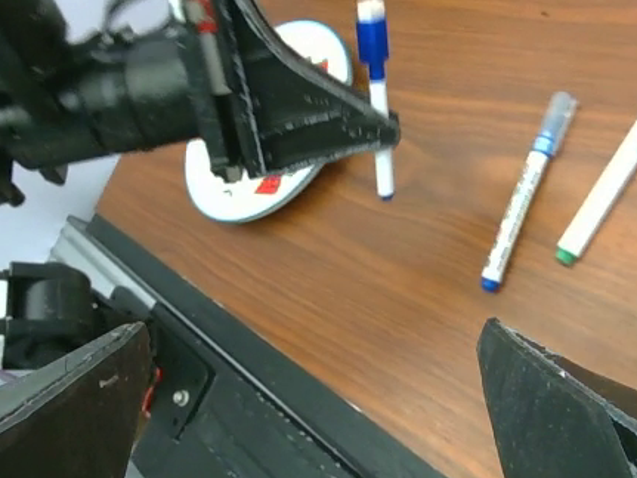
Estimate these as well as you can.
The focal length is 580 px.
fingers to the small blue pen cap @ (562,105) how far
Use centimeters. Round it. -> Around 29 centimeters.
